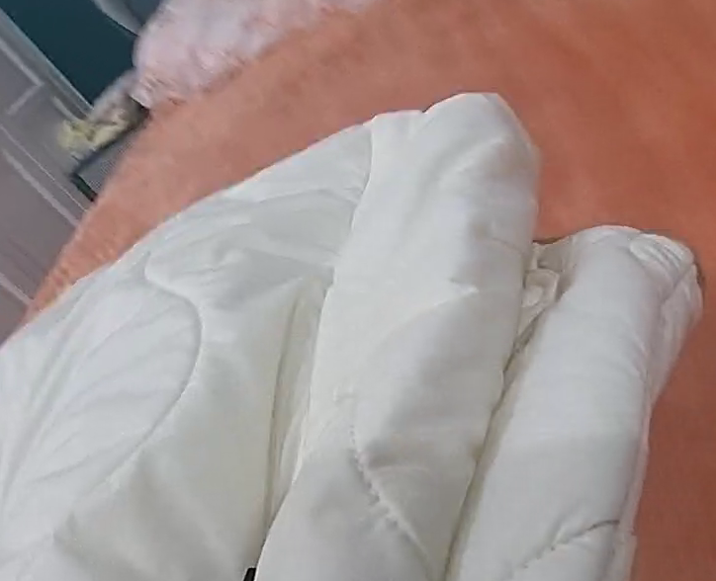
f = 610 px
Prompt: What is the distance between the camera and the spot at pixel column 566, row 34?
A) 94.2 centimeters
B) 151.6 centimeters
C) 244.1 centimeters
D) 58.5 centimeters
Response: D

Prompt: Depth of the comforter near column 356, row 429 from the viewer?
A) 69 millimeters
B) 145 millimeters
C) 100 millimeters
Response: C

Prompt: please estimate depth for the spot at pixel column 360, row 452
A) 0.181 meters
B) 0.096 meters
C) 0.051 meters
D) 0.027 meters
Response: B

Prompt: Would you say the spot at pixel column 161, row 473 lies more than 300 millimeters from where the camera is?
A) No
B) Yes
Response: A

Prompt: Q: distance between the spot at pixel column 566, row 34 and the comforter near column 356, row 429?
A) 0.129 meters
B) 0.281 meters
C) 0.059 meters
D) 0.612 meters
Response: D

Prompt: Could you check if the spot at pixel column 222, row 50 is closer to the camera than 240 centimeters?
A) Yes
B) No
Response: A

